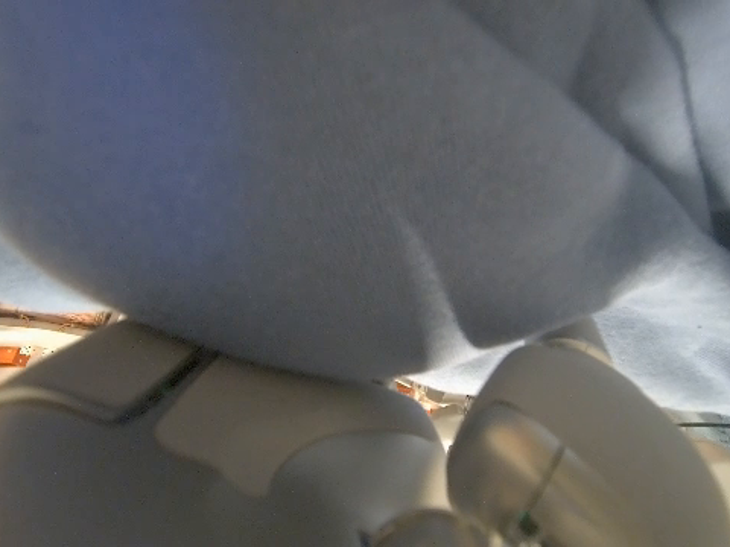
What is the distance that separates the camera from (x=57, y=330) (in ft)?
1.609

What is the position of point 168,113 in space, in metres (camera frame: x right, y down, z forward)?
(-0.030, -0.022, 0.053)

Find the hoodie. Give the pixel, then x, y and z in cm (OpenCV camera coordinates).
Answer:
(356, 169), at (-0.1, -1.6, 5.7)

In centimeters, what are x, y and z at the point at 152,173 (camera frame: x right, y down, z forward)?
(-3.4, -1.5, 5.6)

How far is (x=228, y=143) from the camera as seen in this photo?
0.055 m

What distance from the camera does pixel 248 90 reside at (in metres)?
0.053

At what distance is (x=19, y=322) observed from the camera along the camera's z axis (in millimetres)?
454

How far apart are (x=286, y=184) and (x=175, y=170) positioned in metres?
0.017

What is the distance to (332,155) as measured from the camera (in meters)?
0.056

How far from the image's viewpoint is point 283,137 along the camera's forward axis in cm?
5.5

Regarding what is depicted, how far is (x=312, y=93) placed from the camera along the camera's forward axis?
0.054 m

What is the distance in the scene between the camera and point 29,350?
470mm

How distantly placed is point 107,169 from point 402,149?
0.047 meters

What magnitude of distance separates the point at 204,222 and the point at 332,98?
28 millimetres
